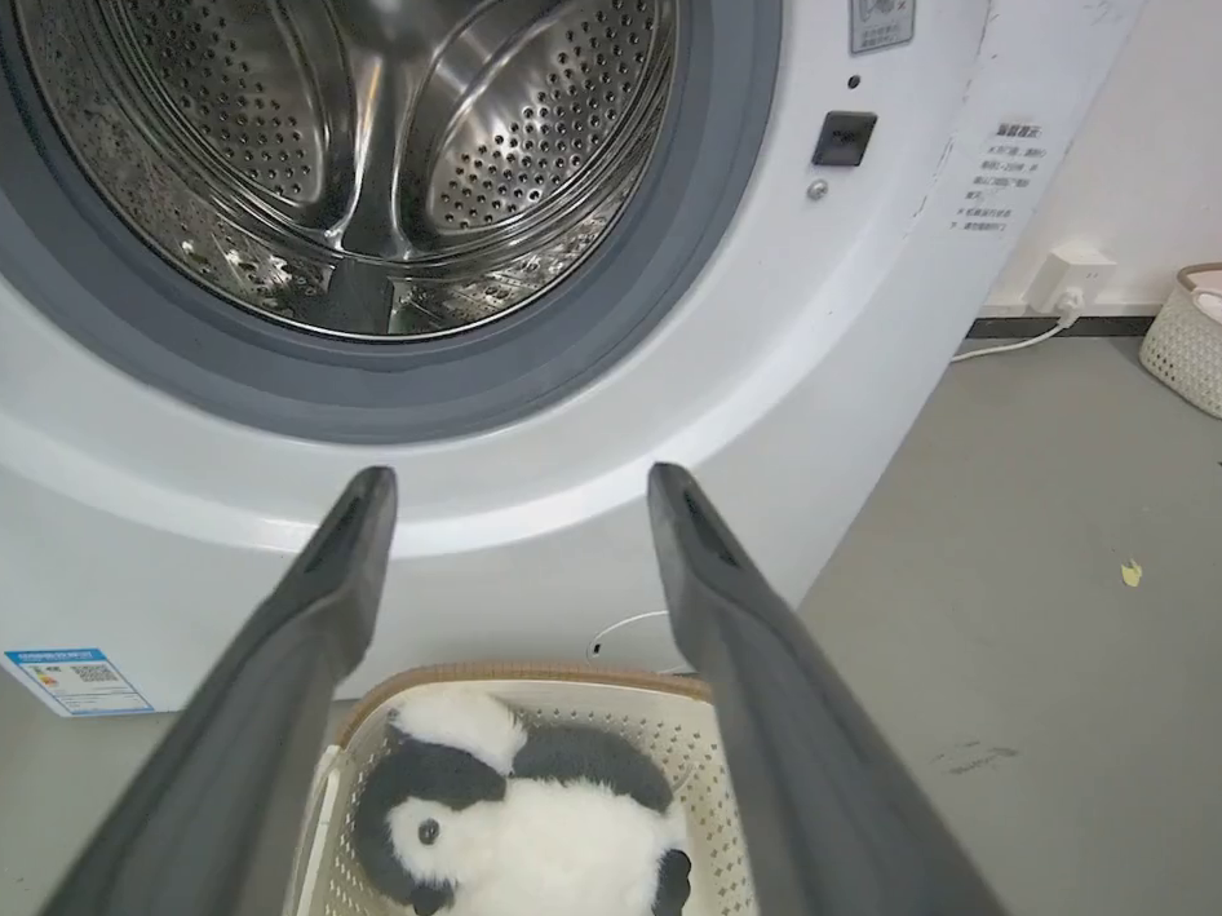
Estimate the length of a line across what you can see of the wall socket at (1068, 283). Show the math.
True size ≈ 11.0 cm
Opposite edges: (1048, 314), (1091, 248)
Apparent size = √((1091 - 1048)² + (314 - 248)²) = 79 px
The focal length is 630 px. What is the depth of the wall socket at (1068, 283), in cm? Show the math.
Depth = focal length × true size / apparent size = 630 × 11.0 / 79 = 87.7 cm
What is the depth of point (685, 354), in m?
0.34
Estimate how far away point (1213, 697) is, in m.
0.59
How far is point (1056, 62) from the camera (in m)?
0.23
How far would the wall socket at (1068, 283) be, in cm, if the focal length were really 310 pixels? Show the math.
Depth = focal length × true size / apparent size = 310 × 11.0 / 79 = 43.2 cm
